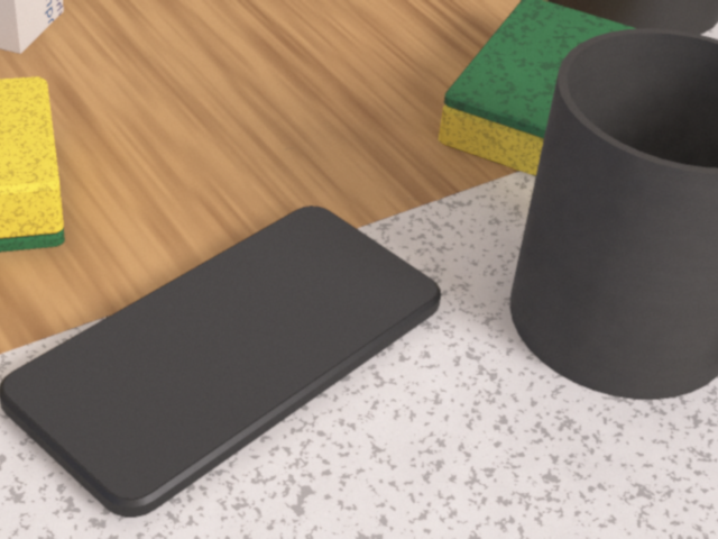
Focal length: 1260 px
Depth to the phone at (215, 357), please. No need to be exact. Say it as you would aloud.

forty-three centimetres

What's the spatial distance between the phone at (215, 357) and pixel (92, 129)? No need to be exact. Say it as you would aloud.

fifteen centimetres

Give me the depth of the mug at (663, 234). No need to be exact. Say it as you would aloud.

thirty-nine centimetres

